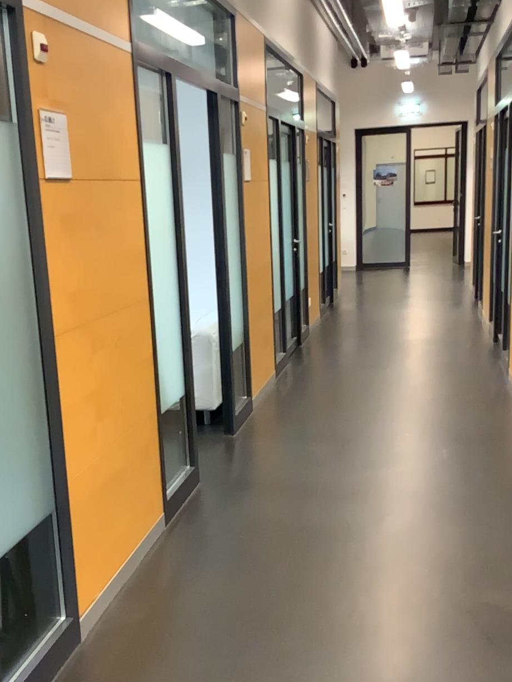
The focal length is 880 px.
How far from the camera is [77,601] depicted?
305 centimetres

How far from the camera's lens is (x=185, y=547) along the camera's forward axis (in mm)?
3799

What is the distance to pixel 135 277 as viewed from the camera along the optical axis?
375cm

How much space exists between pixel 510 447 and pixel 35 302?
3098mm

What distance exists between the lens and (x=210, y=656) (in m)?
2.89

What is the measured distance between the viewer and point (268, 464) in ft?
15.8

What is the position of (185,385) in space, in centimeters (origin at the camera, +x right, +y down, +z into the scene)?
(-37, 23, 457)

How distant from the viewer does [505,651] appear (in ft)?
9.29

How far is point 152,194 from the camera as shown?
4187mm

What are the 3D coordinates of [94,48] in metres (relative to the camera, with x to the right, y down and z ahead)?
(-0.59, -1.07, 3.28)

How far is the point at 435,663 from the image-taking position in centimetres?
278

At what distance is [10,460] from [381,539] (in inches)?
71.1

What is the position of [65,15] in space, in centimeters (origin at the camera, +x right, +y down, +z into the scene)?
(-64, -109, 299)

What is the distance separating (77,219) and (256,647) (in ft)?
5.23

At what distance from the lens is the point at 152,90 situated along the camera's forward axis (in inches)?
160
